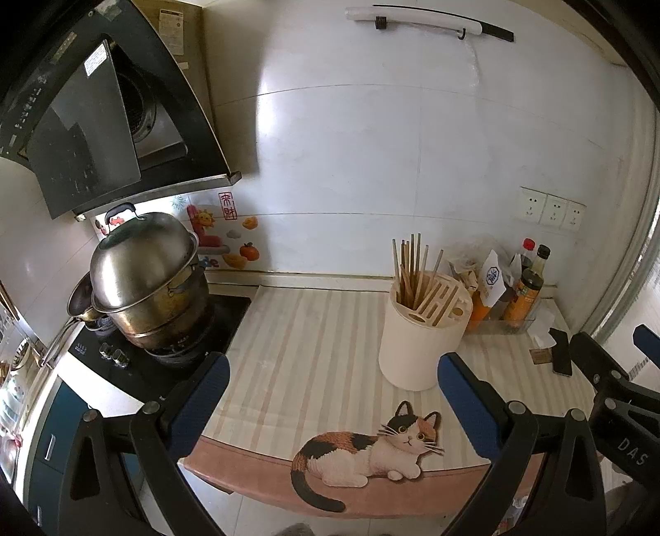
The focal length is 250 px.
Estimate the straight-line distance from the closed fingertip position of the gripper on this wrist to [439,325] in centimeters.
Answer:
27.1

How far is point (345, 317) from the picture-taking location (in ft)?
2.089

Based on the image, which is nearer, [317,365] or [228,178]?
[228,178]

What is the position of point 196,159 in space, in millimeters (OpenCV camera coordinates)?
(-274, -245, 423)

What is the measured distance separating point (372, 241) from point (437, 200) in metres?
0.190

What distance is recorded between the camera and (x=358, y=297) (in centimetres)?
69.0

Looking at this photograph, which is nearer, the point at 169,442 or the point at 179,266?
the point at 169,442

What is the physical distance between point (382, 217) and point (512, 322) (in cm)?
42.2

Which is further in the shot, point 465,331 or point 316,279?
point 316,279

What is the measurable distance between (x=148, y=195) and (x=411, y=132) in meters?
0.641

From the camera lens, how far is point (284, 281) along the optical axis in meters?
0.730

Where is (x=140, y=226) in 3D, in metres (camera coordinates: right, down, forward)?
(-0.395, -0.110, 0.407)

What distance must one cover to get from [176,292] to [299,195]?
1.124 feet

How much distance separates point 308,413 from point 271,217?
0.459 m

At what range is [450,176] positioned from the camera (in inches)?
18.66

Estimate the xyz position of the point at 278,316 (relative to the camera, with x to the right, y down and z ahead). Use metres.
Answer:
(-0.140, 0.097, 0.654)

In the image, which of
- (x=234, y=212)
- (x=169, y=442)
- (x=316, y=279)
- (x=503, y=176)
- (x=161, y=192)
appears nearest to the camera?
(x=169, y=442)

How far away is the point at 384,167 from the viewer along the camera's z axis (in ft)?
1.609

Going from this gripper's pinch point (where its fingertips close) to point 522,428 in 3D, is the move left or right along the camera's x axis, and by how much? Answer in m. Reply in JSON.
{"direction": "right", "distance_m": 0.061}

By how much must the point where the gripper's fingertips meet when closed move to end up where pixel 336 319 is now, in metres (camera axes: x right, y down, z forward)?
(0.013, 0.066, 0.502)

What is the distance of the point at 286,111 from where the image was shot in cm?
43.0

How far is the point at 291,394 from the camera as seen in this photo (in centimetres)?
48.0

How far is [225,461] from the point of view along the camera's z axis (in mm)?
356

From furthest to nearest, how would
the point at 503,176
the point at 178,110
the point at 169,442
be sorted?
the point at 503,176 > the point at 178,110 > the point at 169,442

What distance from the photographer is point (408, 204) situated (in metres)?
0.536

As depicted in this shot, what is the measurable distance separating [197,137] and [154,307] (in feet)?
1.101

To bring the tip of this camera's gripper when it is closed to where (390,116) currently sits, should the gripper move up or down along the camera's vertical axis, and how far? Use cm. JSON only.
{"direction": "up", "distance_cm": 35.5}
